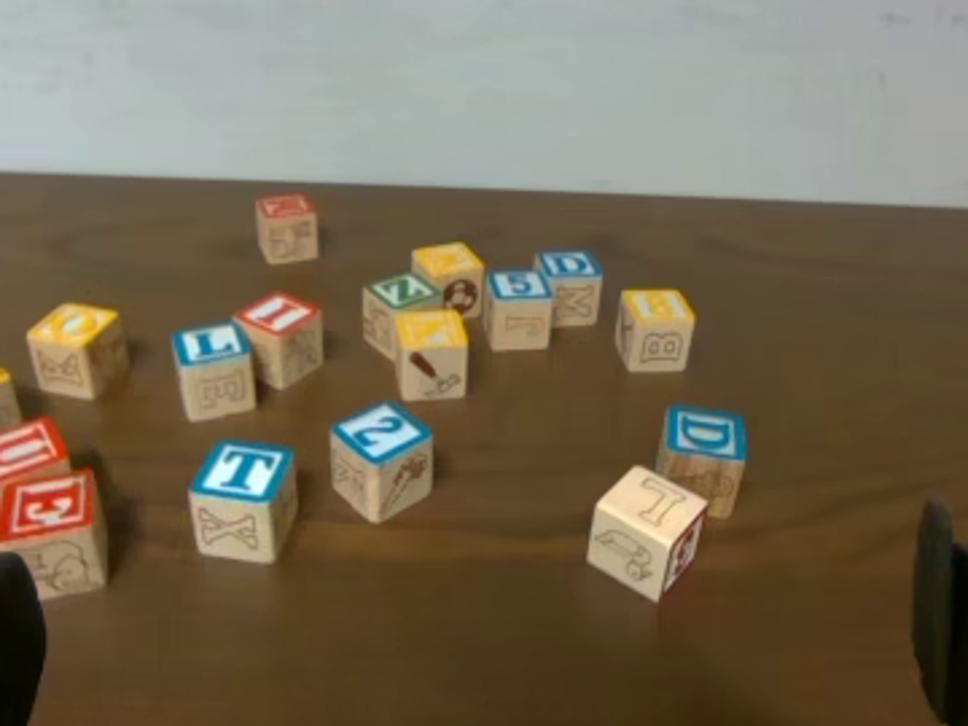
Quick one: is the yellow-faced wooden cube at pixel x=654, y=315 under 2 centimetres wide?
no
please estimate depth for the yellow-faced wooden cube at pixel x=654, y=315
approx. 42.6 centimetres
